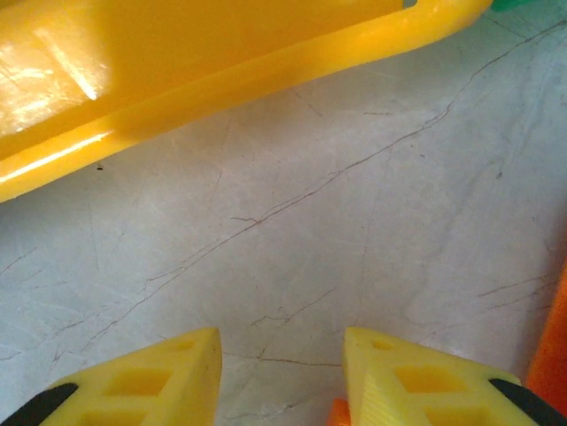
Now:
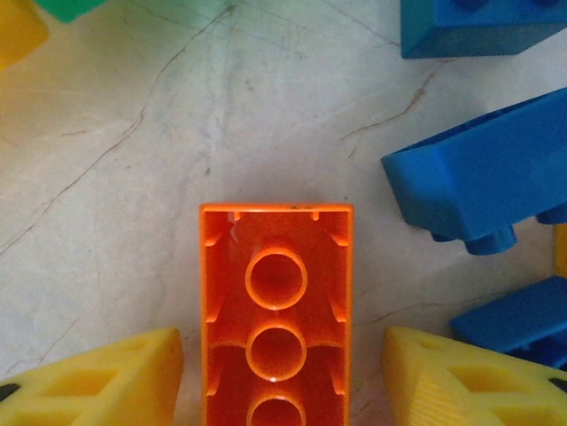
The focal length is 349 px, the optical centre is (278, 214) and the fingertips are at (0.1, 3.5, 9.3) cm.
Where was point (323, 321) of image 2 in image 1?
out of view
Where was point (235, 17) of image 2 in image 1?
[565, 31]
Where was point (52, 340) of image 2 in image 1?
[303, 304]
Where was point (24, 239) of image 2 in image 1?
[302, 202]
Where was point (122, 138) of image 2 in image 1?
[423, 127]
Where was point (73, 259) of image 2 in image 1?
[344, 231]
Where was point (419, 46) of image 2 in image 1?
out of view
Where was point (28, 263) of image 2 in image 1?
[301, 226]
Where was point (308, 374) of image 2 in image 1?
out of view
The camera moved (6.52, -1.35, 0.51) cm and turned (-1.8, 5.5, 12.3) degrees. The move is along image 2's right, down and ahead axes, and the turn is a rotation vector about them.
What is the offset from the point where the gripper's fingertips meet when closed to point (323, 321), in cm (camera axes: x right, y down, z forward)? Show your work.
In image 1: out of view, so can't triangulate
Estimated depth ~ 8.7 cm
Right of the camera = (x - centre x) * depth / focal length = (323 - 278) * 8.7 / 349 = 1.1 cm
Down from the camera = (y - centre y) * depth / focal length = (321 - 214) * 8.7 / 349 = 2.7 cm
Offset = (right, down, depth) - fingertips = (1.1, 2.7, 8.7) - (0.1, 3.5, 9.3) = (1.0, -0.8, -0.6) cm
Would the fingertips close on that exact spot? maybe
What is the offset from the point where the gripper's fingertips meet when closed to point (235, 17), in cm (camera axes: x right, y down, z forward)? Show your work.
In image 1: (565, 31)
Lens distortion: small
Corrected for the turn = (565, 31) rotated by (1.8, -5.5, -12.3) degrees = (475, -22)
Parallax in x = 475 - 235 = 240 px
Pixels from centre = 475 - 278 = 197 px
Depth = (focal length * move right - pixels from centre * move ahead) / parallax = (349 * 6.52 - 197 * 0.51) / 240 = (2275.48 - 100.47) / 240 = 2175.01 / 240 = 9.1 cm
Right of the camera = (x - centre x) * depth / focal length = (235 - 278) * 9.1 / 349 = -1.1 cm
Down from the camera = (y - centre y) * depth / focal length = (17 - 214) * 9.1 / 349 = -5.1 cm
Offset = (right, down, depth) - fingertips = (-1.1, -5.1, 9.1) - (0.1, 3.5, 9.3) = (-1.2, -8.6, -0.2) cm
Would the fingertips close on that exact spot? no
